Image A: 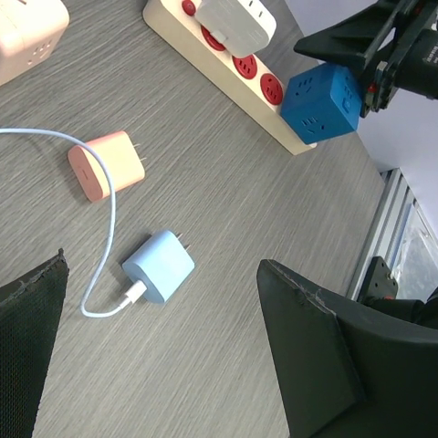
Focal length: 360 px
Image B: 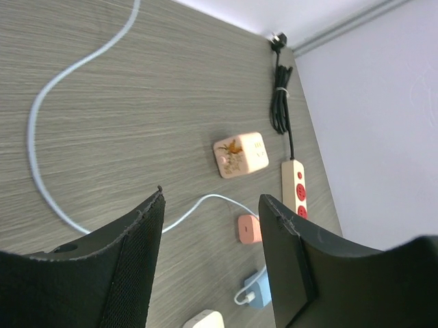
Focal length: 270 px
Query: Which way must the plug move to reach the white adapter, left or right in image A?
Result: right
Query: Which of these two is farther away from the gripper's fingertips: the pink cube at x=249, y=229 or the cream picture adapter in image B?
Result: pink cube
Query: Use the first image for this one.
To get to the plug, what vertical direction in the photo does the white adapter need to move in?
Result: down
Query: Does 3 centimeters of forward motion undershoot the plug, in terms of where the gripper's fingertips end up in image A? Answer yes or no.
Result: Yes.
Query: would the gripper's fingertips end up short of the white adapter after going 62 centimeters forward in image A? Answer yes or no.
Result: No.
